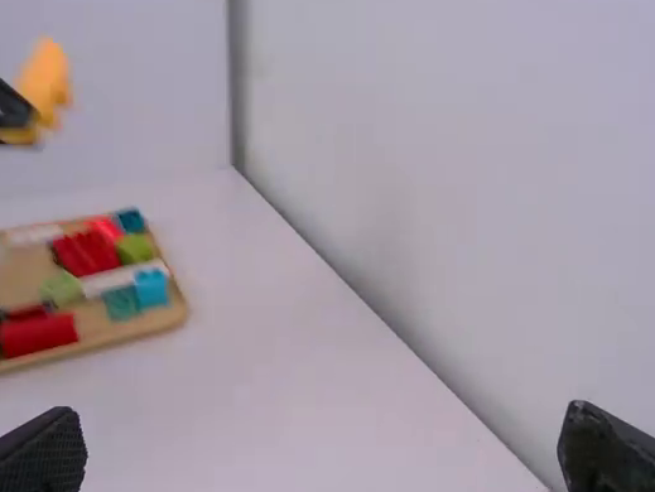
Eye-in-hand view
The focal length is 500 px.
Q: Tell me how far it is between the wooden tray located at (101,333) and the spot at pixel (194,342). Use inches.
A: Approximately 3.8 inches
Q: Give the depth of the wooden tray located at (101,333) relative to the camera. Use inches.
A: Approximately 19.9 inches
Q: 8.7 inches — is the spot at pixel (194,342) closer than that to the camera? True or false?
A: False
Q: Estimate the depth separation of the spot at pixel (231,5) relative to the spot at pixel (81,411). Use inches.
A: Approximately 15.0 inches
